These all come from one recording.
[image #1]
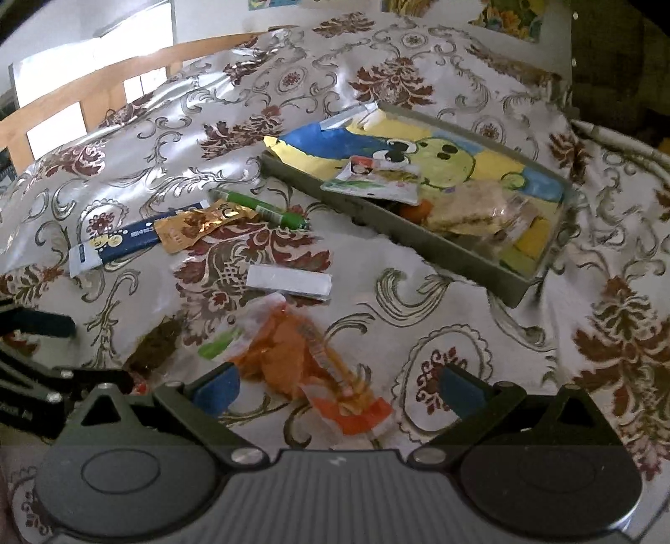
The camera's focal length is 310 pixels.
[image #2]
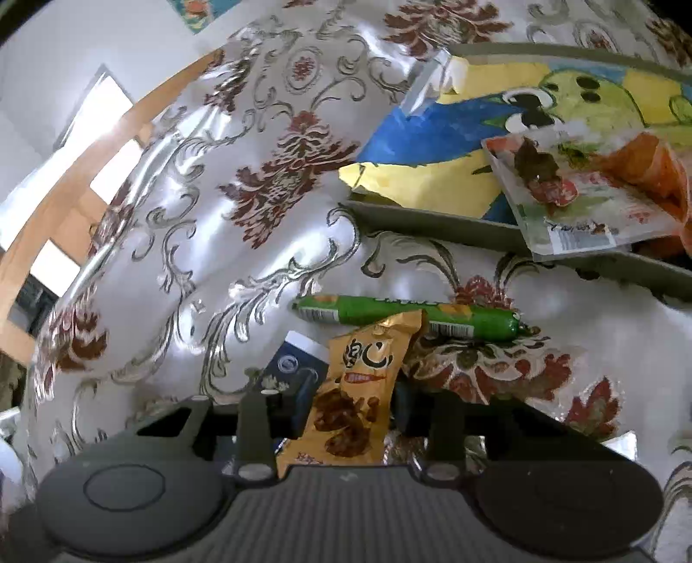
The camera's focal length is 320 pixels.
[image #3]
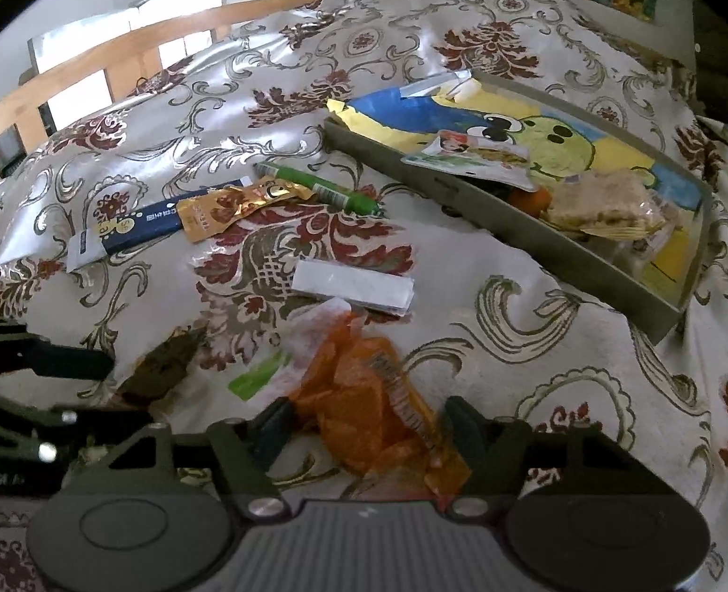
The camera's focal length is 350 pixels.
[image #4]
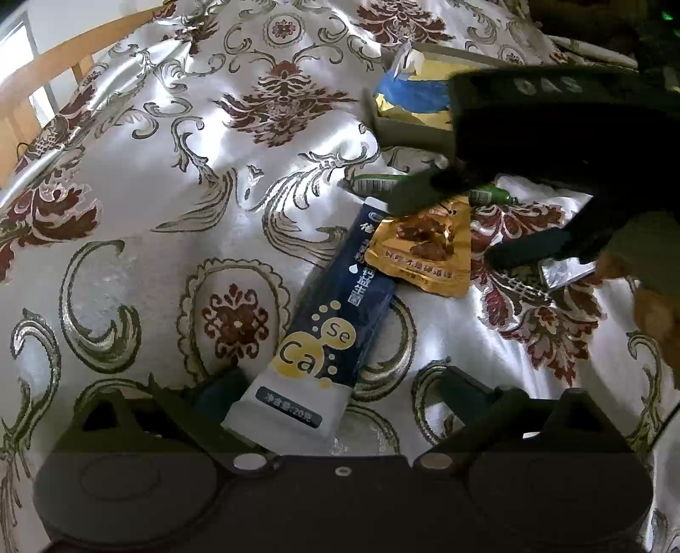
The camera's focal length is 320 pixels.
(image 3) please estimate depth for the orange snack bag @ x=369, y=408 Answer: 13.6 cm
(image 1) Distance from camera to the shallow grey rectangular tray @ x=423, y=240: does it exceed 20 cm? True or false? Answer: true
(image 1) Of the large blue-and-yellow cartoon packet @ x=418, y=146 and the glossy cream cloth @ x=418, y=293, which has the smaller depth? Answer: the glossy cream cloth
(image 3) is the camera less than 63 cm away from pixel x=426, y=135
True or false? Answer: true
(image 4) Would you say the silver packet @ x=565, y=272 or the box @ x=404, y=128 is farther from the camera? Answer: the box
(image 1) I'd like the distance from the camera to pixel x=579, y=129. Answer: 46.4 cm
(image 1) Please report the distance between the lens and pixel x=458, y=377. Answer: 10.6 cm
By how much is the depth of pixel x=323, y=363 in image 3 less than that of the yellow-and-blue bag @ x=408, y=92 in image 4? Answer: 16.9 cm
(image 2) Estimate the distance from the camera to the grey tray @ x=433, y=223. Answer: 19.0 cm
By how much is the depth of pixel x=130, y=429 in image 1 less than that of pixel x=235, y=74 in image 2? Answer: 39.4 cm
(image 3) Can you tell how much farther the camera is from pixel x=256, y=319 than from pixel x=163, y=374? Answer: 3.0 cm
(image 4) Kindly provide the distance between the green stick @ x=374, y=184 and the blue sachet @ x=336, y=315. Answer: 12.9 cm
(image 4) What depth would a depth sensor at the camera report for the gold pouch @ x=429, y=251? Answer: 18.9 cm
